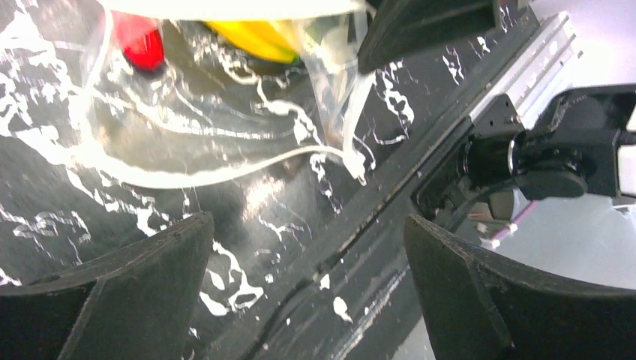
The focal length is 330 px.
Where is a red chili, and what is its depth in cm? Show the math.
Location: (138, 35)
Endpoints: (120, 47), (157, 29)
Apparent span = sqrt((157 - 120)^2 + (47 - 29)^2) = 41 px
Physical span: about 2.8 cm
Depth = focal length * physical span / apparent span = 330 * 2.8 / 41 = 22.5 cm
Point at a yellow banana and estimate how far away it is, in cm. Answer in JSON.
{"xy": [253, 35], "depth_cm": 23.7}
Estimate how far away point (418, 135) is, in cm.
34.7
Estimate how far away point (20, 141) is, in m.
0.199
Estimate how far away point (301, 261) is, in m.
0.287
